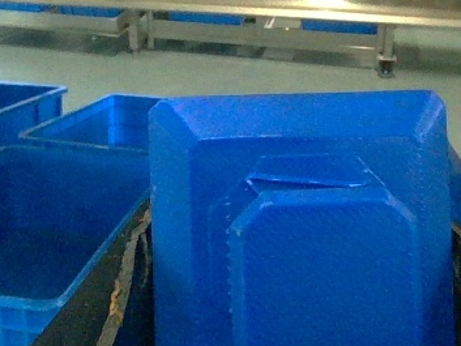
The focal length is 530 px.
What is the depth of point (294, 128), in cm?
7.3
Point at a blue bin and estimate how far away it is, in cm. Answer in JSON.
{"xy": [302, 206], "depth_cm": 6.6}
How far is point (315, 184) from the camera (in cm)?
6.9
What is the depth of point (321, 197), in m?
0.067
